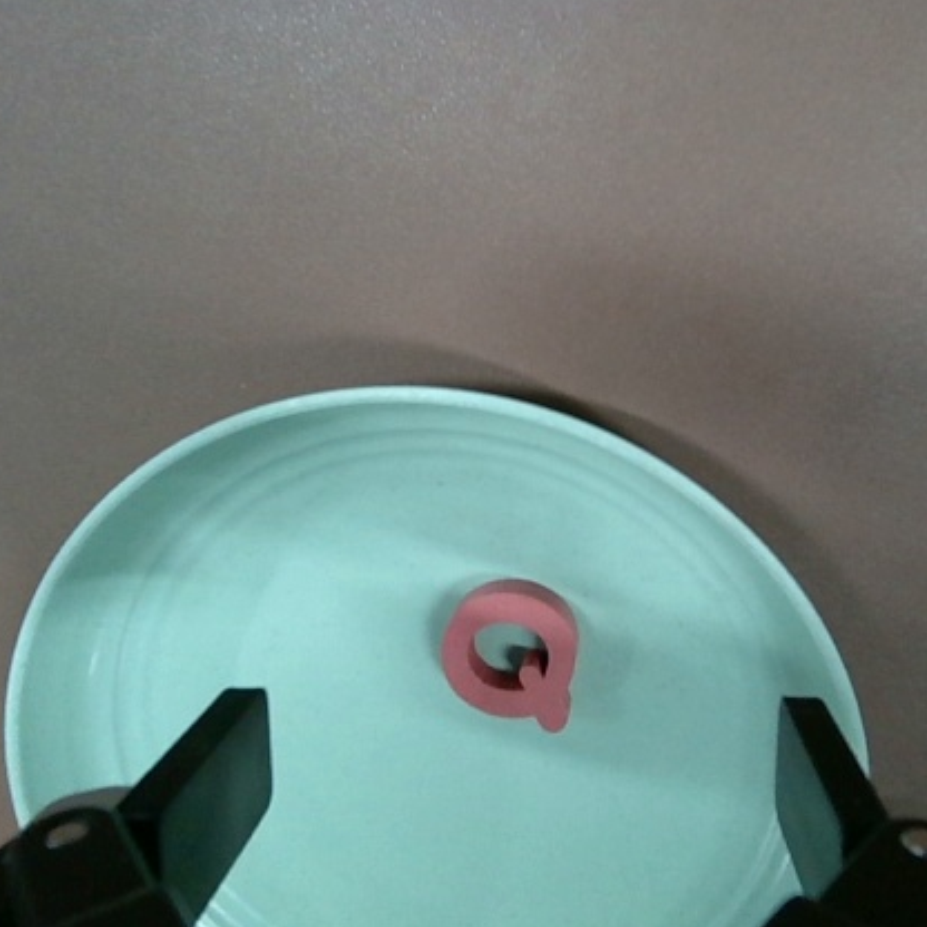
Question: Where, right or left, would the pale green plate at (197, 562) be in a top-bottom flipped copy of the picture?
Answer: Left.

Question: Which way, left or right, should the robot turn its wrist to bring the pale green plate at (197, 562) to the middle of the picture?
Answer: Left.

